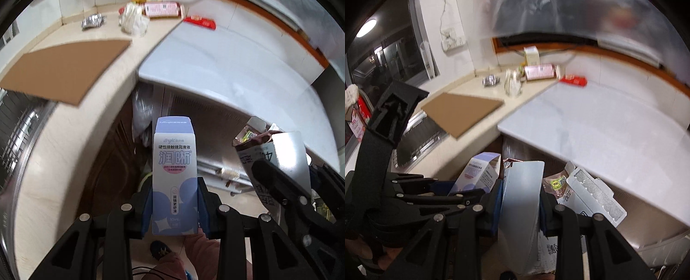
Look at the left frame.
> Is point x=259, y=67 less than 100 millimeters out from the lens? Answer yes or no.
no
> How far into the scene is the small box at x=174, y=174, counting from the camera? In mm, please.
The small box at x=174, y=174 sits about 99 millimeters away.
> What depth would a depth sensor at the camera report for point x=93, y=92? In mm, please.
The depth is 150 millimeters.
